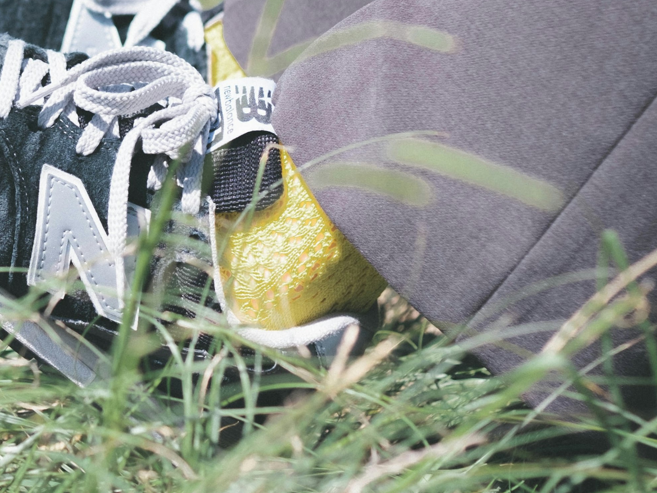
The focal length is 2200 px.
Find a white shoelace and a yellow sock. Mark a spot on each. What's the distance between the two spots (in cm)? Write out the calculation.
White shoelace: at (114, 104), depth ≈ 99.8 cm
Yellow sock: at (286, 244), depth ≈ 97.8 cm
Offset across the image ≈ 9.8 cm
Depth offset = 99.8 - 97.8 = 2.0 cm
Distance = sqrt(offset across the image^2 + depth offset^2) = sqrt(9.8^2 + 2.0^2) = 10.0 cm
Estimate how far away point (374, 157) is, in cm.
95.6
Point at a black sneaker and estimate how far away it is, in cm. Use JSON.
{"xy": [41, 167], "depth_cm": 99.2}
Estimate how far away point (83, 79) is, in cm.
100.4
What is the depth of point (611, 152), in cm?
91.5
